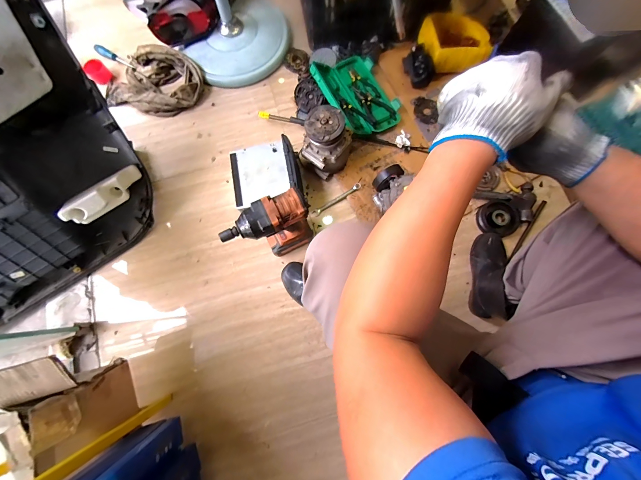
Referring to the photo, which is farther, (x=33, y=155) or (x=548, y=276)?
(x=33, y=155)

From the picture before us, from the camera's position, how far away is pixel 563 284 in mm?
410

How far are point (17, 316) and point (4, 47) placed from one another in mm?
698

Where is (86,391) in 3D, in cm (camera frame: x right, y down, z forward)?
(-46.5, 30.1, 53.8)

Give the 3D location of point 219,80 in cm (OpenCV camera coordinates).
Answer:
(-35.3, -56.1, 94.9)

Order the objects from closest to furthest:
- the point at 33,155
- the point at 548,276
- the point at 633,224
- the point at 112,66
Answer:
the point at 633,224, the point at 548,276, the point at 33,155, the point at 112,66

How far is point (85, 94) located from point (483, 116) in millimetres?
855

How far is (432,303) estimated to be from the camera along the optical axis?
0.238 metres

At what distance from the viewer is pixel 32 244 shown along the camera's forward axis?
699 mm

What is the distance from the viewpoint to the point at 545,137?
11.63 inches

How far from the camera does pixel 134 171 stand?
0.750 meters

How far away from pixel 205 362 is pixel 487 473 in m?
0.762

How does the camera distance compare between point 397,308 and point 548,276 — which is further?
point 548,276

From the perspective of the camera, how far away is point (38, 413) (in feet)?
1.571

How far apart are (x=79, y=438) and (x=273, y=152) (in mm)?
755

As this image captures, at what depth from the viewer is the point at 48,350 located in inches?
29.92

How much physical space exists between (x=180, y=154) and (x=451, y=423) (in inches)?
39.33

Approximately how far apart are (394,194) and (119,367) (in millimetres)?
798

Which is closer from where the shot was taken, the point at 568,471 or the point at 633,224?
the point at 568,471

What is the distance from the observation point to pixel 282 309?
30.78 inches

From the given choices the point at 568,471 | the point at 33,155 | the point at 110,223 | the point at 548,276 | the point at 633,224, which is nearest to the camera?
the point at 568,471

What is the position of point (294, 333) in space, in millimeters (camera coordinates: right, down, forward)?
(-74, 263, 761)

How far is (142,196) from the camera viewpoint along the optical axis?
2.634 feet
